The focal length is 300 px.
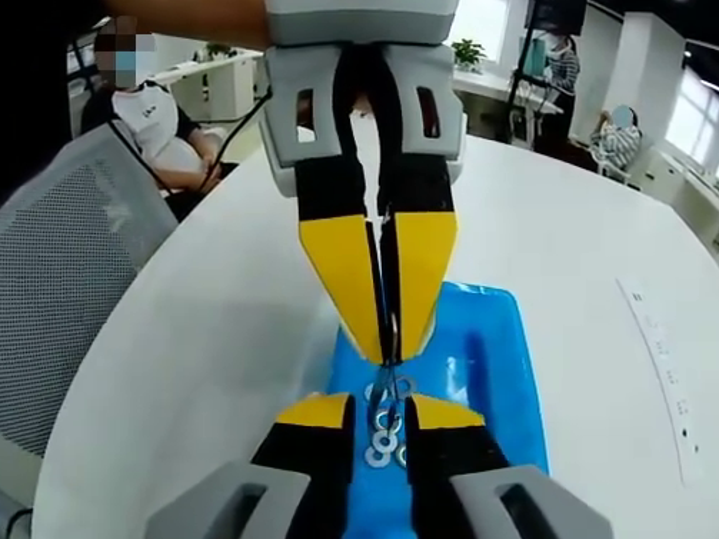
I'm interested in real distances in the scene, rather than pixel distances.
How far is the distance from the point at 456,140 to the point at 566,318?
25.2 centimetres

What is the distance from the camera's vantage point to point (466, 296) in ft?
0.686

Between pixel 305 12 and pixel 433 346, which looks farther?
pixel 433 346

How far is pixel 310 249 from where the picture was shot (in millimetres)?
90

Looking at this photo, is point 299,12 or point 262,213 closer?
point 299,12

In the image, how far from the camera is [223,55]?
2629mm

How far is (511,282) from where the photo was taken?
0.944 feet

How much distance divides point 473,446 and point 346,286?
0.196 feet

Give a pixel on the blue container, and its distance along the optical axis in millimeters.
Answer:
[493, 358], 202 millimeters

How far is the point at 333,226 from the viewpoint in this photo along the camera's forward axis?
9.1 centimetres

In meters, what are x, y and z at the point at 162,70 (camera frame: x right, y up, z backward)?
(-2.203, 2.101, -2.209)

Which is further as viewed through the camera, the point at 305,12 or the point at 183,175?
the point at 183,175

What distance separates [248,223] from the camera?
1.084 feet

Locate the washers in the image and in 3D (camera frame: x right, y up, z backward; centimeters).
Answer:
(383, 445), at (1.4, -11.3, -17.0)

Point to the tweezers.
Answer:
[383,286]

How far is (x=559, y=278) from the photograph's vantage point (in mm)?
296

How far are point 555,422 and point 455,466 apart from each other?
0.612 feet

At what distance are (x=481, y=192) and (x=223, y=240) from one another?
1.199 ft

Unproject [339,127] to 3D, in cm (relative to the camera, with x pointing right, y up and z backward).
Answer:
(-0.8, 5.1, -10.1)

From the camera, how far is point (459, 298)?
0.692 ft
